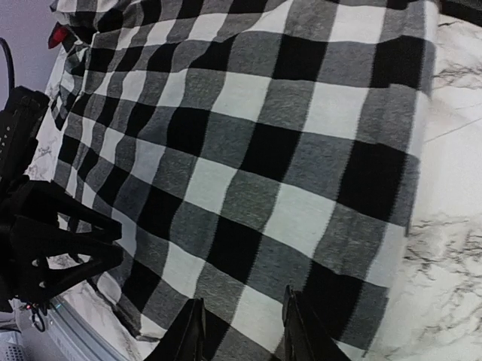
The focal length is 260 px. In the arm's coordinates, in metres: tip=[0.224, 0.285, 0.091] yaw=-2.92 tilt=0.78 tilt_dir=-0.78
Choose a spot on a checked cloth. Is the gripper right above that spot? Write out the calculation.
Checked cloth: pixel (246, 131)
Spot straight below the gripper: (291, 275)
Gap right in the image ≈ -0.032 m
Gap up in the image ≈ 0.105 m
Image right, in the arm's axes = (cos(yaw), sin(yaw)) = (cos(-2.92), sin(-2.92)) = (-0.976, -0.220)
Image up, in the arm's axes = (-sin(yaw), cos(yaw)) = (0.220, -0.976)
Move = gap right × image right + gap up × image up = -0.032 × (-0.976, -0.220) + 0.105 × (0.220, -0.976) = (0.054, -0.095) m
Target = tip + move = (0.224, 0.285) + (0.054, -0.095) = (0.278, 0.190) m
Distance to move = √(0.054² + (-0.095)²) = 0.109 m
Lined up (within 0.02 m)? 0.109 ≥ 0.02, so no
